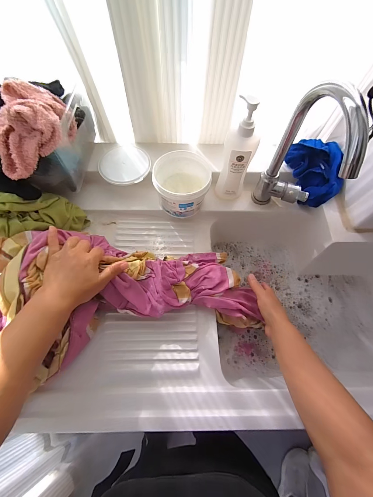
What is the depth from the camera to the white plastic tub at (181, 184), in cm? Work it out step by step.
Opposite edges: (181, 150), (181, 218)
Real size across the line of sight ≈ 15.9 cm
Size in the image = 218 - 150 = 68 px
Focal length ≈ 230 px
Depth = focal length * real size / size in the image = 230 * 15.9 / 68 = 53.8 cm
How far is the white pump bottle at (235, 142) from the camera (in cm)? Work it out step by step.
Opposite edges: (255, 97), (224, 199)
Real size across the line of sight ≈ 22.4 cm
Size in the image = sqrt((255 - 224)^2 + (199 - 97)^2) = 107 px
Depth = focal length * real size / size in the image = 230 * 22.4 / 107 = 48.1 cm
